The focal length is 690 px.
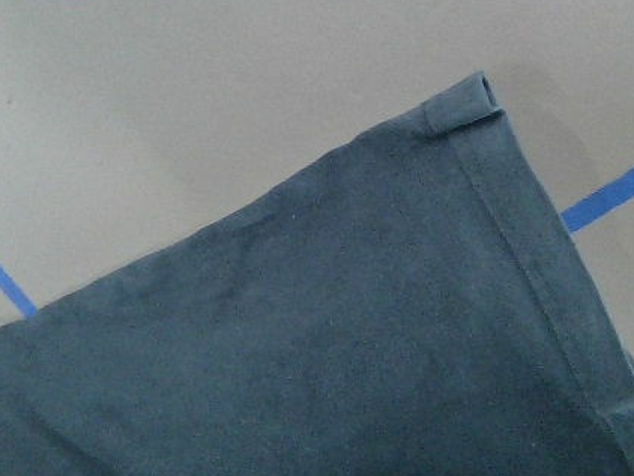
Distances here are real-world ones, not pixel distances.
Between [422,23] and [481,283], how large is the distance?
106 millimetres

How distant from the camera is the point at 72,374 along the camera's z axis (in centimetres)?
35.2

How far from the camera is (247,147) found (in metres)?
0.29

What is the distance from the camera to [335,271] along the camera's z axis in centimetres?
29.7

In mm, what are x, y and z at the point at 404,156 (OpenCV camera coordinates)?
(35, -32, 274)

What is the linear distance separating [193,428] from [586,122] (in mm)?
229

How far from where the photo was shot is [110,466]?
0.36m

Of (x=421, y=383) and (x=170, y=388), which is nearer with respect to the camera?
(x=421, y=383)

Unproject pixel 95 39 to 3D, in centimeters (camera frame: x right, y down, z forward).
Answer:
(-9.3, -8.4, 29.2)

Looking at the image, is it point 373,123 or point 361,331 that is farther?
point 361,331

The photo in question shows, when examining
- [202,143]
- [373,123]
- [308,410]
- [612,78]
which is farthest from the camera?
[308,410]

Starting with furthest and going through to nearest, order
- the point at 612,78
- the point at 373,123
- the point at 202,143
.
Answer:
the point at 202,143, the point at 373,123, the point at 612,78

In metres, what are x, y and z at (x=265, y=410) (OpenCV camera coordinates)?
(-0.024, 0.081, 0.330)

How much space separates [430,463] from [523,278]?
0.10m

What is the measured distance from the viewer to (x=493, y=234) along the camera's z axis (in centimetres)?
27.5

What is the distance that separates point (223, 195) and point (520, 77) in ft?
0.43

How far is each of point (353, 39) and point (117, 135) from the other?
4.43 inches

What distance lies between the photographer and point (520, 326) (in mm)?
285

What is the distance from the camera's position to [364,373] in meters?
0.31

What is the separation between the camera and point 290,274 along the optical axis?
30.2cm

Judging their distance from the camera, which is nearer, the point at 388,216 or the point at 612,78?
the point at 612,78

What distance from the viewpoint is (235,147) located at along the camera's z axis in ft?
0.96

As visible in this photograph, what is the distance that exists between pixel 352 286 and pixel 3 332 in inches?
7.24
